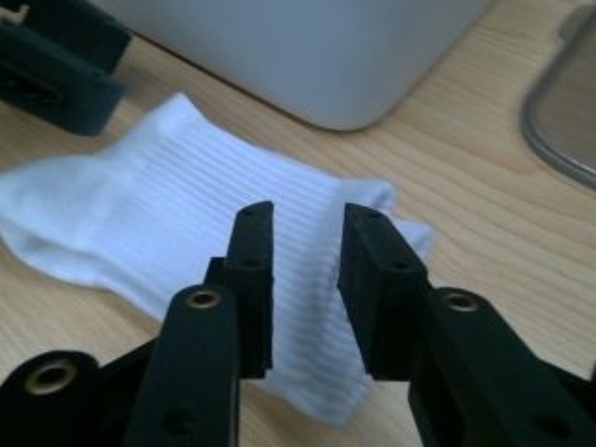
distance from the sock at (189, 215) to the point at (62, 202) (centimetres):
5
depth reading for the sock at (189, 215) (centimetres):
17
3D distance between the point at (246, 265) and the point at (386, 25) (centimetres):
12
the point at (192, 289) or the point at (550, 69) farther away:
point at (550, 69)
